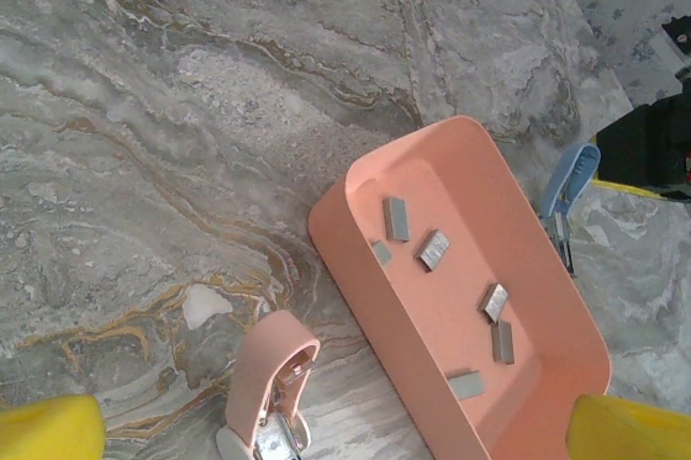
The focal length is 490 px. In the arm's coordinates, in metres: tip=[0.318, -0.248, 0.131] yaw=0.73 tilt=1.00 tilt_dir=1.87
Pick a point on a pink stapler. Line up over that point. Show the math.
Pink stapler: pixel (263, 438)
Spot straight below the gripper: (168, 440)
Error right in the picture ~ 0.029 m
Error up in the picture ~ 0.001 m
Picture right, in the arm's axes = (cos(yaw), sin(yaw)) = (cos(0.73), sin(0.73)) = (0.745, 0.667)
Picture up, in the arm's axes = (-sin(yaw), cos(yaw)) = (-0.667, 0.745)
Move = error right * picture right + error up * picture up = 0.029 * (0.745, 0.667) + 0.001 * (-0.667, 0.745) = (0.021, 0.020) m
New position = tip + move = (0.318, -0.248) + (0.021, 0.020) = (0.339, -0.228) m
Length of the move = sqrt(0.021**2 + 0.020**2) = 0.029 m
Lined up before moving (within 0.02 m)? 0.029 >= 0.02, so no
